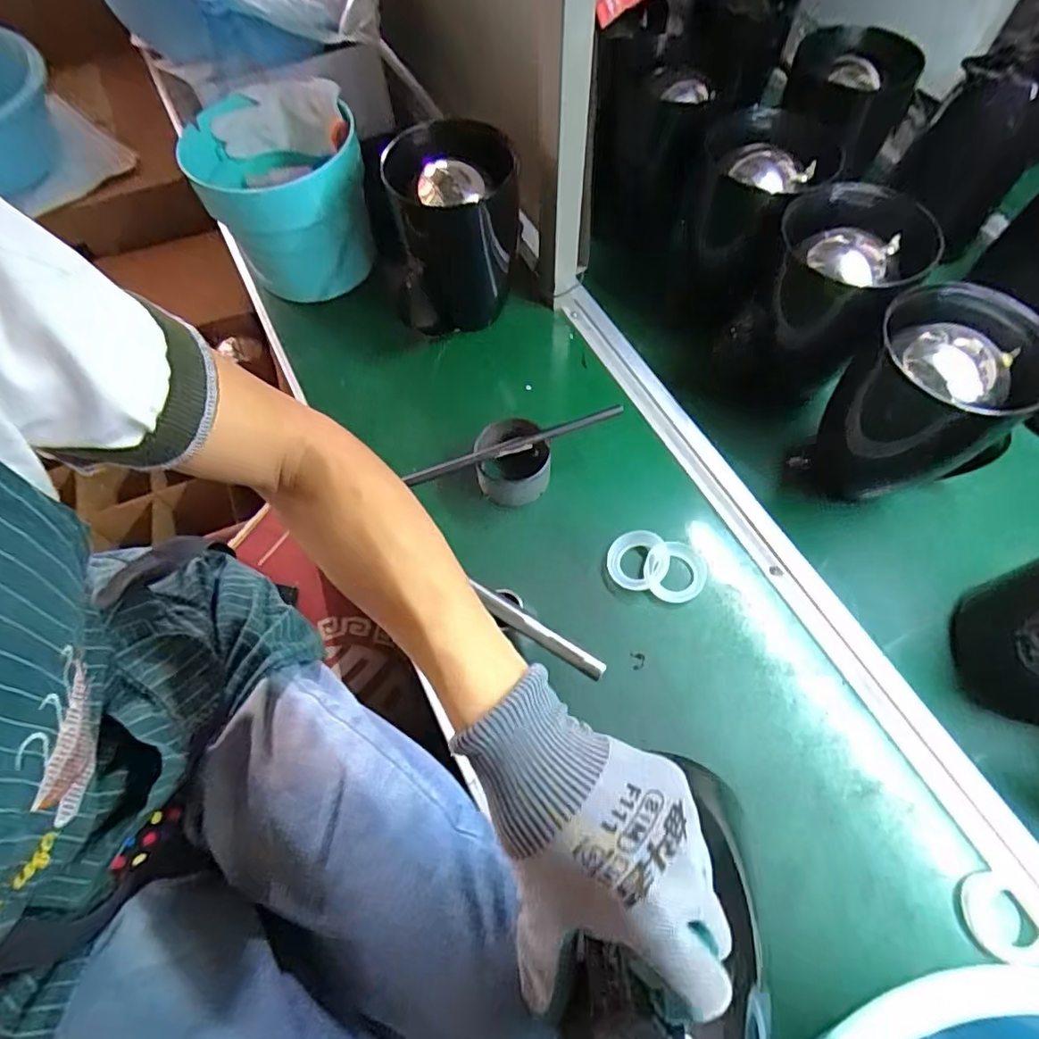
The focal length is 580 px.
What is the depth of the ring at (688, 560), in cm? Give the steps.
Edges: (676, 541), (676, 604)
True size ≈ 6.1 cm
Size in pixels = 604 − 541 = 63 px
Depth = focal length × true size ÷ size in pixels = 580 × 6.1 ÷ 63 = 56.2 cm
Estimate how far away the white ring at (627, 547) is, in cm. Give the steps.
Edges: (635, 530), (635, 592)
True size ≈ 5.9 cm
Size in pixels = 592 − 530 = 62 px
Depth = focal length × true size ÷ size in pixels = 580 × 5.9 ÷ 62 = 55.2 cm
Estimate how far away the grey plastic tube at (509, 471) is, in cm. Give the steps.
Edges: (511, 417), (511, 507)
True size ≈ 9.1 cm
Size in pixels = 507 − 417 = 90 px
Depth = focal length × true size ÷ size in pixels = 580 × 9.1 ÷ 90 = 58.6 cm
